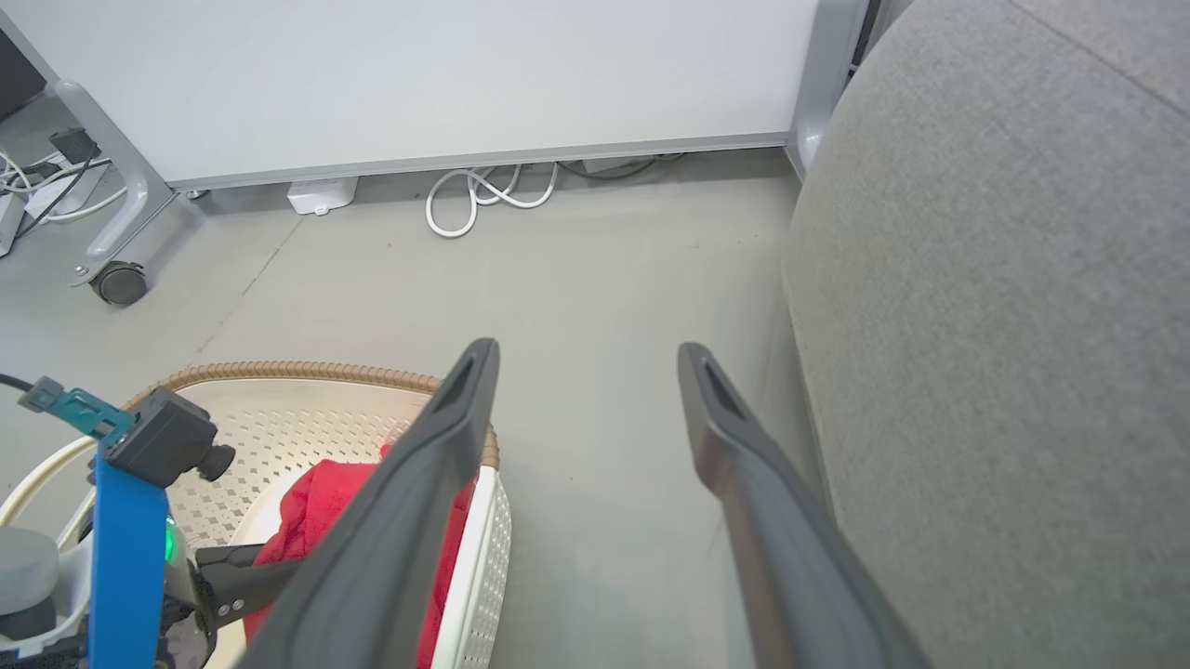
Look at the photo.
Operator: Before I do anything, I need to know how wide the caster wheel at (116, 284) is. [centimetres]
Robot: Approximately 6.5 cm.
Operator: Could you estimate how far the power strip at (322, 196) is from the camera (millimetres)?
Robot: Approximately 699 mm.
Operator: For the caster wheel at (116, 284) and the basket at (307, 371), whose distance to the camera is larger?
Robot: The caster wheel.
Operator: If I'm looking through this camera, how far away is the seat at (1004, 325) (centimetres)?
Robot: Approximately 14.1 cm.
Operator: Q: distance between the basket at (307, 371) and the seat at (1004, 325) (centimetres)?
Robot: Approximately 37.8 cm.
